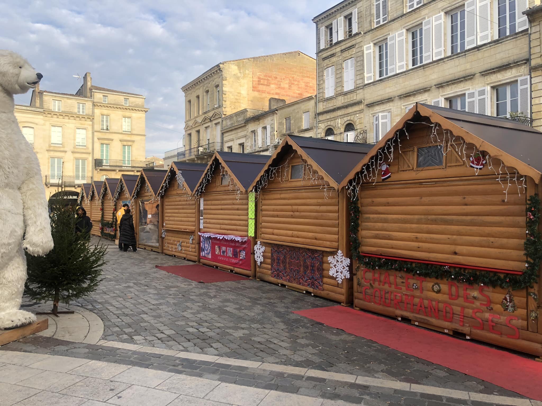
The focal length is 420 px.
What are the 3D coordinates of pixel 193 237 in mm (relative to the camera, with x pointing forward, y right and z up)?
(14547, -2707, -1199)

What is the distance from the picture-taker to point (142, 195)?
18688 millimetres

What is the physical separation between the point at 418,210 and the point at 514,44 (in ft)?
41.9

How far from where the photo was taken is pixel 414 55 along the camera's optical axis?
66.3 feet

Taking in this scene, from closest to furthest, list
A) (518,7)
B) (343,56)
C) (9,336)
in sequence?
(9,336), (518,7), (343,56)

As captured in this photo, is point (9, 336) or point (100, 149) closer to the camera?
point (9, 336)

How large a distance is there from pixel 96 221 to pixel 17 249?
73.2ft

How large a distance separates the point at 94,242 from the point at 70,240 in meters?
15.2

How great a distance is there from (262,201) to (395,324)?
5127 millimetres

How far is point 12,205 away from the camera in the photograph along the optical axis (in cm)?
539

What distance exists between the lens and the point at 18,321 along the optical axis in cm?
542

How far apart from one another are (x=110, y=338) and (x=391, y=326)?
13.9ft

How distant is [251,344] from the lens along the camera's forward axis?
568 cm

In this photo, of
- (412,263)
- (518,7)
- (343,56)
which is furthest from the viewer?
(343,56)

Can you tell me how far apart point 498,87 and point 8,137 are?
17.1 m

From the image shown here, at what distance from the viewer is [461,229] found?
6.02m

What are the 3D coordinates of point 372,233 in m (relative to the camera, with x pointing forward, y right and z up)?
(7.54, 1.83, -0.54)

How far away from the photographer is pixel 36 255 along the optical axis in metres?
5.45

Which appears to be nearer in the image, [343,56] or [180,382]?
[180,382]

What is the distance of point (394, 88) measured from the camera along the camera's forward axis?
20812 millimetres

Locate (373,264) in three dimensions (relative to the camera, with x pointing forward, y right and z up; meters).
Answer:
(7.45, 1.81, -1.10)

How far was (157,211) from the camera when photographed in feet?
57.2

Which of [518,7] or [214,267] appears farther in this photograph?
[518,7]
